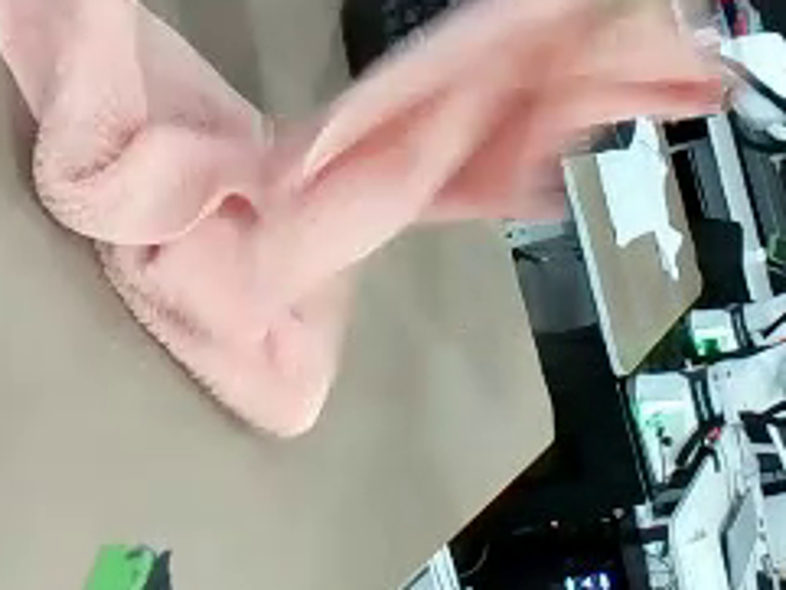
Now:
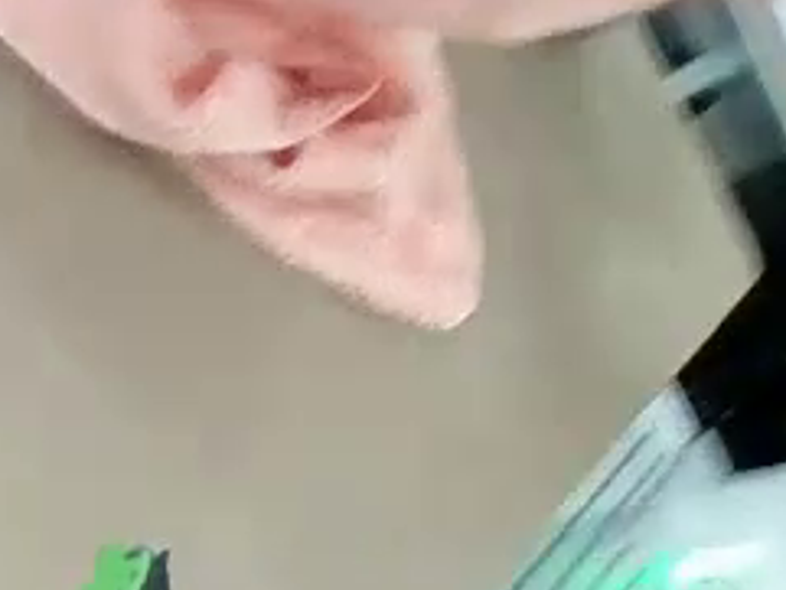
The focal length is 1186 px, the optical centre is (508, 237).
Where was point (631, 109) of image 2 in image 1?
[476, 246]
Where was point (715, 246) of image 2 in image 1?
[531, 392]
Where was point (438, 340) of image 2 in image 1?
[277, 448]
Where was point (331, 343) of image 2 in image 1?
[183, 427]
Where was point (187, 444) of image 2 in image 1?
[40, 502]
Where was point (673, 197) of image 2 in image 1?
[494, 348]
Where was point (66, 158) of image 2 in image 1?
out of view
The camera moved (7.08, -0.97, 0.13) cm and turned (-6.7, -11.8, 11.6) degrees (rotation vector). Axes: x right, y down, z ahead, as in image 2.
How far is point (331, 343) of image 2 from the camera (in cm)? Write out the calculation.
Same point in image 1: (183, 427)
Lens distortion: too large to triangulate
Depth ≈ 66.6 cm
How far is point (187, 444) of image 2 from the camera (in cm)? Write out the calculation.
Same point in image 1: (40, 502)
Lens distortion: too large to triangulate
Depth ≈ 55.4 cm
